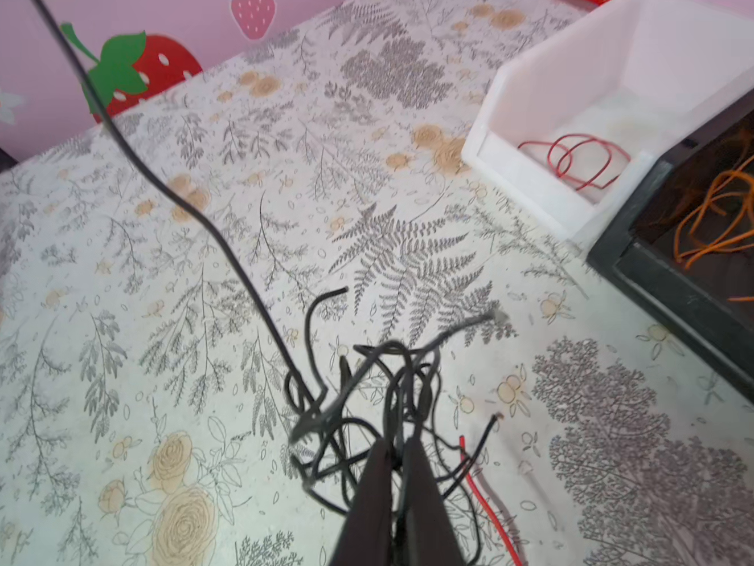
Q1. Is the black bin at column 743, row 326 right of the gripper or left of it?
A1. Right, no doubt.

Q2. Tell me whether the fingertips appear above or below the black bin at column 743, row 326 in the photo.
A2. The fingertips appear below the black bin at column 743, row 326 in the photo.

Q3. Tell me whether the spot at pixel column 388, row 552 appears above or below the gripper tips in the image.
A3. The spot at pixel column 388, row 552 appears below the gripper tips in the image.

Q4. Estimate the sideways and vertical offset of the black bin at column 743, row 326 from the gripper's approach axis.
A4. Go 16.6 centimetres right and 2.7 centimetres down.

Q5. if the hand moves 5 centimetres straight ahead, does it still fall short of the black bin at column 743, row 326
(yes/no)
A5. Yes

